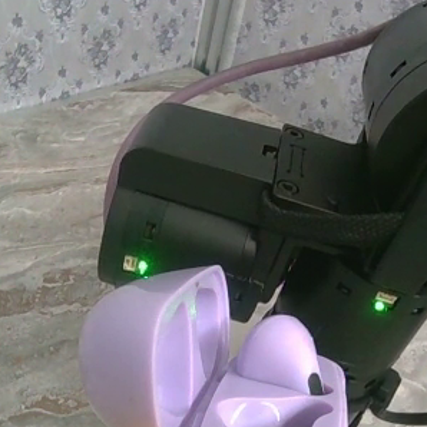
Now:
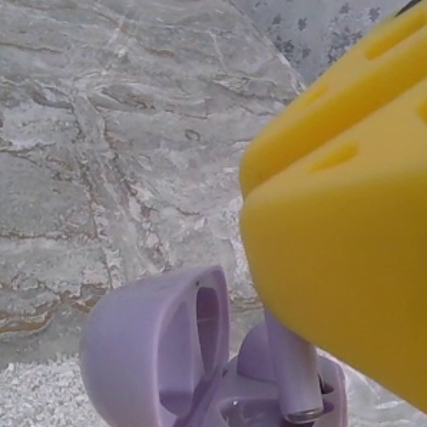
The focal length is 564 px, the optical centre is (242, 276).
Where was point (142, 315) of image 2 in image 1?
moved
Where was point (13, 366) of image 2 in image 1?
out of view
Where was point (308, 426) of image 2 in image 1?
moved
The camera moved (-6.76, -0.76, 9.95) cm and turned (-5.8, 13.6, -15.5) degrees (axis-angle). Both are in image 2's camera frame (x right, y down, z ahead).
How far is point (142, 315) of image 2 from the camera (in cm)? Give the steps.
Same point in image 1: it moved, so can't triangulate
Depth ≈ 7.1 cm
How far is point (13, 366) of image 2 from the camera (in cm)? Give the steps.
Same point in image 1: out of view, so can't triangulate
Depth ≈ 23.4 cm
